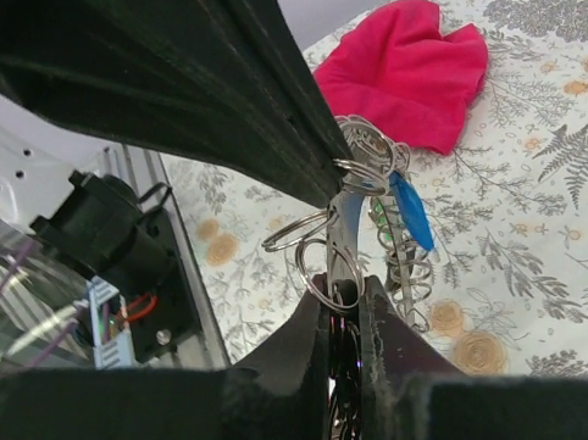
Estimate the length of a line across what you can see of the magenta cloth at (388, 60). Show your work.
Real size ≈ 15.2 cm
Opposite edges: (342, 39), (472, 99)
Size in pixels = √((472 - 342)² + (99 - 39)²) = 143 px
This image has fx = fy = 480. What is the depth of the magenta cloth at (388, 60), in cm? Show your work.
Depth = focal length × real size / size in pixels = 480 × 15.2 / 143 = 51.0 cm
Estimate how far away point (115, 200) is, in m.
0.422
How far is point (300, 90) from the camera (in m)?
0.108
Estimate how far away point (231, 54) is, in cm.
9.3
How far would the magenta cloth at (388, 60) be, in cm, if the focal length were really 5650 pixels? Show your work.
Depth = focal length × real size / size in pixels = 5650 × 15.2 / 143 = 600.6 cm
